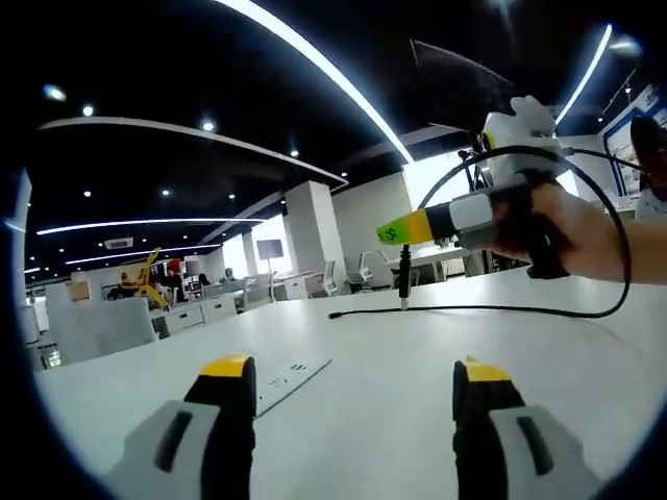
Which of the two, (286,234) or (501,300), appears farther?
(286,234)

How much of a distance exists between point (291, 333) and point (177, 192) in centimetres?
448.2

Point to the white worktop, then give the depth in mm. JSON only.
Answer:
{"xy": [416, 344], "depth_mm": 280}

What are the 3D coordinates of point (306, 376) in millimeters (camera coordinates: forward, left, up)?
(244, 55, -151)

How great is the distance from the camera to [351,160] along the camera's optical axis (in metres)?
4.295

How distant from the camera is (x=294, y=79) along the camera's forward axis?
184.6 centimetres

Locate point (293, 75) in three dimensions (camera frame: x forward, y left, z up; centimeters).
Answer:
(177.3, 64.0, 200.2)

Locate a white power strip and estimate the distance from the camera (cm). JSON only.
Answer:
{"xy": [282, 374], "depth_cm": 25.7}

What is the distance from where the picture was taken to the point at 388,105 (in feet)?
8.600

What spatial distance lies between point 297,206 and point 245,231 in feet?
8.588

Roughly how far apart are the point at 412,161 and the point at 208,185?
414.3cm

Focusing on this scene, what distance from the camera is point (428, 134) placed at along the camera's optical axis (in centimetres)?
344.3

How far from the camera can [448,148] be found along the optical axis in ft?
12.953

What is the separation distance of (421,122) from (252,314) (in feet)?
12.359

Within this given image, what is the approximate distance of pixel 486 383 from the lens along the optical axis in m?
0.076

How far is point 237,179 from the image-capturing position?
373.2 centimetres

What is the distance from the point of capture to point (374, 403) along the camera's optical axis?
171mm

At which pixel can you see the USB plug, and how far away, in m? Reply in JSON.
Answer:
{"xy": [403, 284], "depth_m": 0.197}

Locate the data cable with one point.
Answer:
[493,304]

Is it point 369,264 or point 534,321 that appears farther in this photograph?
point 369,264

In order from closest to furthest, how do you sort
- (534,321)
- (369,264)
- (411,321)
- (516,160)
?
(516,160) → (534,321) → (411,321) → (369,264)
